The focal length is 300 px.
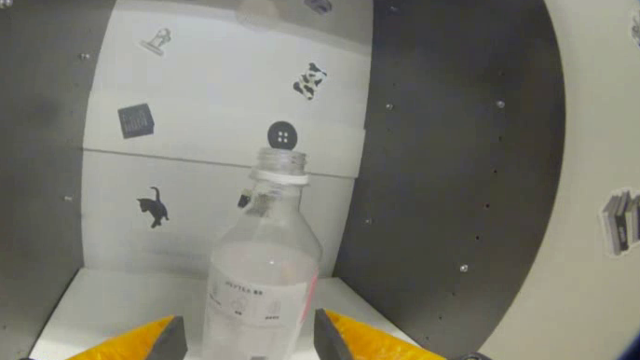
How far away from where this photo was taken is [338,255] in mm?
454

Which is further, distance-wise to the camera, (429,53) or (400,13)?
(400,13)

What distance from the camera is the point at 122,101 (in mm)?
284

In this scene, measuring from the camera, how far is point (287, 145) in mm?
386

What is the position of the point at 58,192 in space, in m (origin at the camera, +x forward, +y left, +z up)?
(0.209, 0.253, -0.018)

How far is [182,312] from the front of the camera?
0.895 ft

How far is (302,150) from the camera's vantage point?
1.301 feet

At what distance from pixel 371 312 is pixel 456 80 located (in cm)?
32.5

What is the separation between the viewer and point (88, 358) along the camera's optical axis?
72 mm

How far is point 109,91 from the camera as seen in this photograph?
0.273m

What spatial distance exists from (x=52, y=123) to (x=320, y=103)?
328 mm

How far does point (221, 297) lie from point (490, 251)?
22.4cm

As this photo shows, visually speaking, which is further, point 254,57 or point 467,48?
point 254,57

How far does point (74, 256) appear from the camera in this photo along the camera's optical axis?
26.1 centimetres

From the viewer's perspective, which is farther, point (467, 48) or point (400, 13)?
point (400, 13)

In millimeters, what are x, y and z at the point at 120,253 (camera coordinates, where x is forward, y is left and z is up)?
(313, 252, -114)

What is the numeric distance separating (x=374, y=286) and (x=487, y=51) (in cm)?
33.6

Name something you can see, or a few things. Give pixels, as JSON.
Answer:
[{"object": "clear plastic bottle", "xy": [261, 286]}, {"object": "cabinet door", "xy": [596, 202]}]
